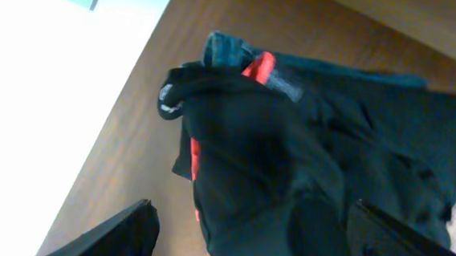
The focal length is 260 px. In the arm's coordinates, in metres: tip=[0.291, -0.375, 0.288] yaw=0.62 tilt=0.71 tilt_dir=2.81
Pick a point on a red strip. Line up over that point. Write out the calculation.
Red strip: at (260, 66)
Where the gripper would land: (347, 169)
Gap right in the image ≈ -0.058 m
Gap up in the image ≈ 0.105 m
Image right, in the arm's axes = (cos(yaw), sin(yaw)) = (cos(0.62), sin(0.62)) = (0.814, 0.581)
Image up, in the arm's axes = (-sin(yaw), cos(yaw)) = (-0.581, 0.814)
Move = gap right · image right + gap up · image up = -0.058 · (0.814, 0.581) + 0.105 · (-0.581, 0.814) = (-0.108, 0.052) m
Target = tip + move = (0.291, -0.375) + (-0.108, 0.052) = (0.183, -0.323) m
Length of the move = √((-0.108)² + 0.052²) = 0.120 m
Lined up before the move (within 0.02 m)? 0.120 ≥ 0.02, so no
